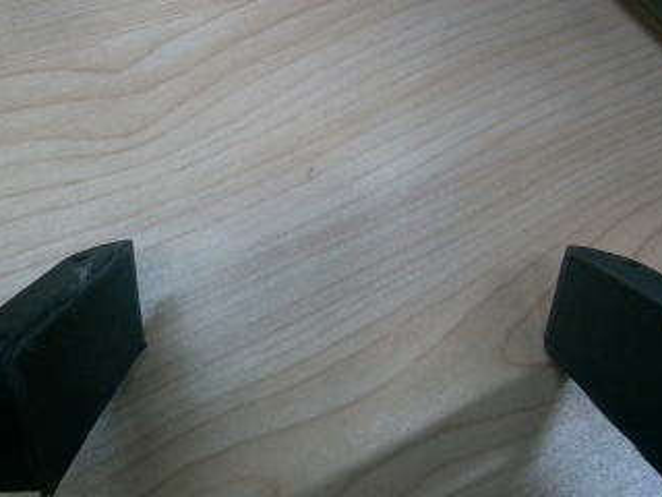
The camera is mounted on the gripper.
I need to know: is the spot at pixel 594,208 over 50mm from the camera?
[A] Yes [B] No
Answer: [A]
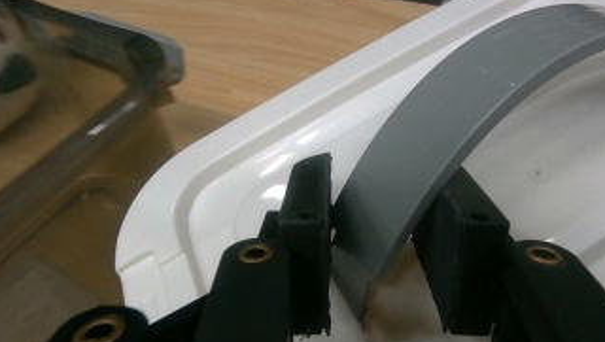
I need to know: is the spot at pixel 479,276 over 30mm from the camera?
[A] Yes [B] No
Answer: [A]
